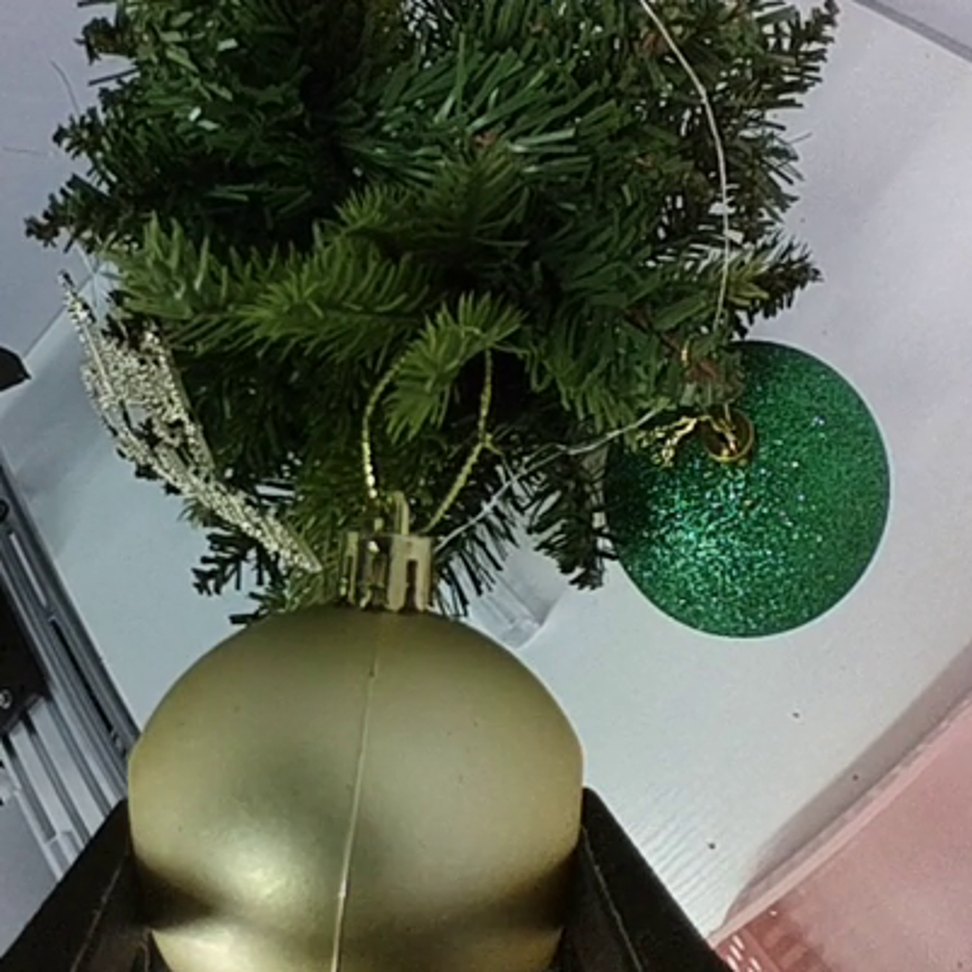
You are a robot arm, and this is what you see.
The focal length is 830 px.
Horizontally, is the green glitter ball at pixel (748,489) to the left or right of the gripper in the frame?
right
with the green glitter ball at pixel (748,489) as reference, is the matte gold ball at pixel (356,803) up or down in the image
down
Compared to the matte gold ball at pixel (356,803), is the green glitter ball at pixel (748,489) more to the left or to the right in this photo?
right
In camera depth, does carrying the matte gold ball at pixel (356,803) to the green glitter ball at pixel (748,489) take it farther from the lens or closer to the lens?
farther
